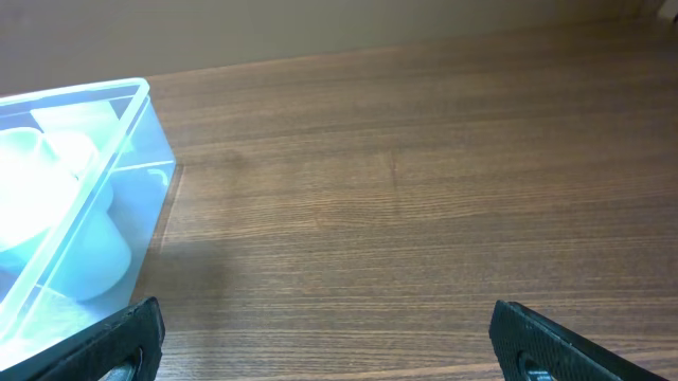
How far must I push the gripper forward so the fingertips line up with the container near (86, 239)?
0.122 metres
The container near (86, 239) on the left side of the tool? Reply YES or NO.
YES
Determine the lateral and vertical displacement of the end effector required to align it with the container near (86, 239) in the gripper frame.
left by 0.169 metres, down by 0.055 metres
